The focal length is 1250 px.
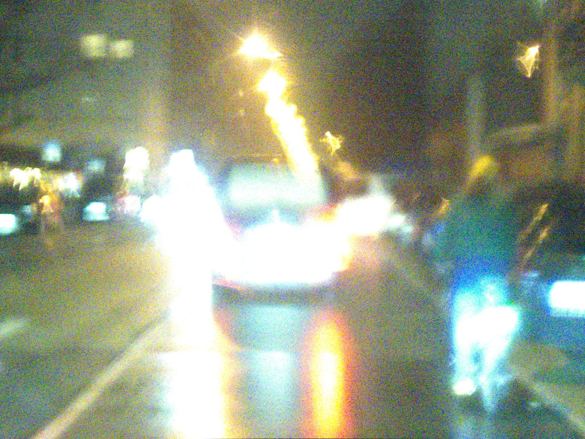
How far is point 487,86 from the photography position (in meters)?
69.4

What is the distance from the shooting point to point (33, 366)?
10.8 metres

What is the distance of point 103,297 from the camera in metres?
17.3

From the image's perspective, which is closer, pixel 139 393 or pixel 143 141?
pixel 139 393

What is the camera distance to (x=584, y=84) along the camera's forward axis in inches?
1410

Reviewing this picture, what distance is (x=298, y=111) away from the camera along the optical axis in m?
61.7

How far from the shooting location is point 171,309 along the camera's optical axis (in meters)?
15.6

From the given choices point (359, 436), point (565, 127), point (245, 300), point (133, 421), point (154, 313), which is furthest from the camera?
point (565, 127)

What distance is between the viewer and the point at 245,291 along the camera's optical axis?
674 inches

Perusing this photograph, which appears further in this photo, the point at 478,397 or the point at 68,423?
the point at 478,397

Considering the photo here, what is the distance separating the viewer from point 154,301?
1672 centimetres

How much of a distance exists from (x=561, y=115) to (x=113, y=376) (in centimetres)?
3645

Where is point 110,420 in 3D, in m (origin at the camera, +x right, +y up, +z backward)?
(-1.20, -1.32, -8.27)

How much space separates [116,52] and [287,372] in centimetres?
6144

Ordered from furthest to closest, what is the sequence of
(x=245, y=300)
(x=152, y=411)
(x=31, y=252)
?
(x=31, y=252) > (x=245, y=300) > (x=152, y=411)

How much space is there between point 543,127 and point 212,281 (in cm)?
3054

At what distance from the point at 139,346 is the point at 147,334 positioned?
126 centimetres

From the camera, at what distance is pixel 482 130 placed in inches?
2736

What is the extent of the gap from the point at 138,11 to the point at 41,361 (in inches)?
2667

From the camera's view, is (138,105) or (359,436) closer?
(359,436)

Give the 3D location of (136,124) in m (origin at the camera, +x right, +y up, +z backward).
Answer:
(-9.58, 5.75, -76.80)

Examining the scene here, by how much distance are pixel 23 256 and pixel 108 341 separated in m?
23.2

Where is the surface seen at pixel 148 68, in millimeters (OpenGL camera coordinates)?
(-8854, 9221, -77315)
